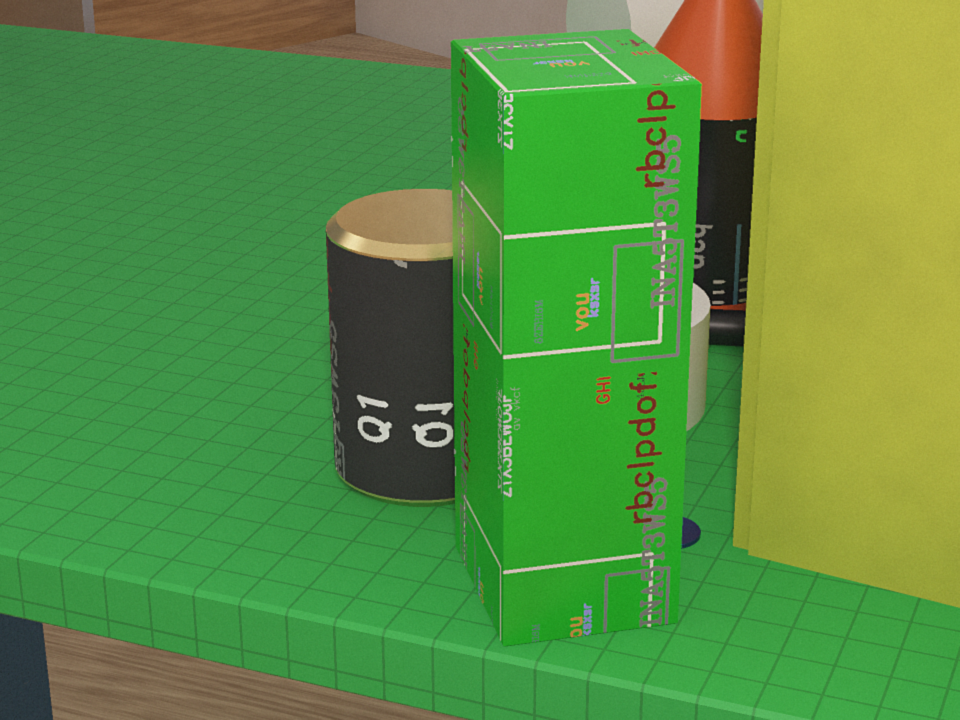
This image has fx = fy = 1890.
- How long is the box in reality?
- 20.7 cm
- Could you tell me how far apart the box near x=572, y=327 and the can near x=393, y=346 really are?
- 12.4 cm
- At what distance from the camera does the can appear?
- 71.5 cm
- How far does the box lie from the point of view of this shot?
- 60.8 cm
